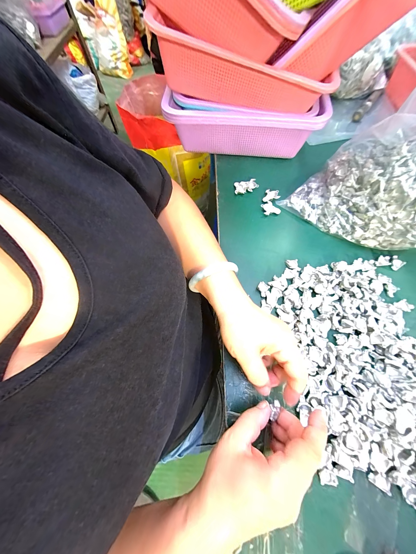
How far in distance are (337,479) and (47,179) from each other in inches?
14.58

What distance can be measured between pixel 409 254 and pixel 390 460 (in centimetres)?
29.4

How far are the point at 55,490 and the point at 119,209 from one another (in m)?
0.180

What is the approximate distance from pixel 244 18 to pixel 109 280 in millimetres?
354

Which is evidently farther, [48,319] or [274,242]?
[274,242]

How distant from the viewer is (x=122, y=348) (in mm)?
137

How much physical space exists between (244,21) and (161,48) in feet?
0.409

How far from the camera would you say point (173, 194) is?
0.262 meters

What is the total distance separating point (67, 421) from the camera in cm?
11.0

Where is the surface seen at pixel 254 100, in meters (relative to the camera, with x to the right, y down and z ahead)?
(0.081, -0.309, 0.327)

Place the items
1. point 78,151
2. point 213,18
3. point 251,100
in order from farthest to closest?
point 251,100 > point 213,18 > point 78,151

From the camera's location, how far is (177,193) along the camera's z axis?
0.871 feet

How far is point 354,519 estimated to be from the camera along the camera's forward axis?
0.189 m

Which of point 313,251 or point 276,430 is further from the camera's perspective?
point 313,251

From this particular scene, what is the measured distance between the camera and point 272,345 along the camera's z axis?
184 mm

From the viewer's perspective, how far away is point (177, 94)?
1.087 feet

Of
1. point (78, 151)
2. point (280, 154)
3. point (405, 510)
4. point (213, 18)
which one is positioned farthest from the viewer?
point (280, 154)

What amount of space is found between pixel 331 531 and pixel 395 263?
0.349 metres

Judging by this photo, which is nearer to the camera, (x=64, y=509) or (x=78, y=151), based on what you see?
(x=64, y=509)

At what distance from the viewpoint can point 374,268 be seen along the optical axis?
0.299m

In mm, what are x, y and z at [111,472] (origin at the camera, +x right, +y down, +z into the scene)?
(-62, 127, 121)

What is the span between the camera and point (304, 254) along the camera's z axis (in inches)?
12.29

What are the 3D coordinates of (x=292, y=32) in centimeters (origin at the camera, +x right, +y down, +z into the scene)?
(10.4, -30.1, 23.0)
